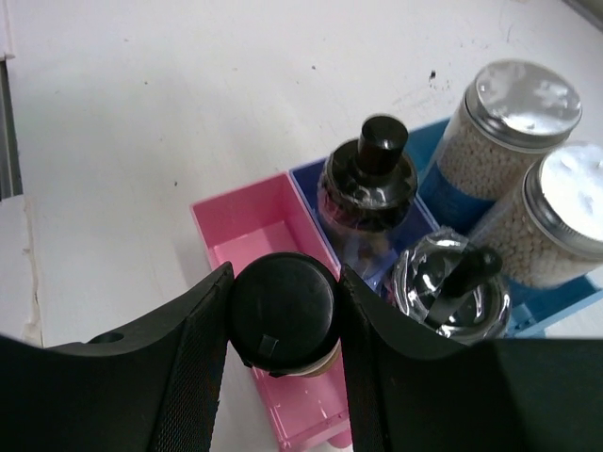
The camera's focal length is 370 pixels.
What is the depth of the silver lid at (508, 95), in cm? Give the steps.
Actual size: about 5.6 cm
Edges: (477, 74), (568, 135)
Size in the image = sqrt((568 - 477)^2 + (135 - 74)^2) = 110 px
Distance from the camera = focal length * actual size / size in the image = 370 * 5.6 / 110 = 18.8 cm
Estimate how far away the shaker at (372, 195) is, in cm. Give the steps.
Actual size: about 5.6 cm
Edges: (320, 180), (409, 207)
Size in the image = sqrt((409 - 320)^2 + (207 - 180)^2) = 93 px
Distance from the camera = focal length * actual size / size in the image = 370 * 5.6 / 93 = 22.3 cm
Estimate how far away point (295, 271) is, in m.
0.129
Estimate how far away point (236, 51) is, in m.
0.437
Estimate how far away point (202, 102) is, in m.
0.398
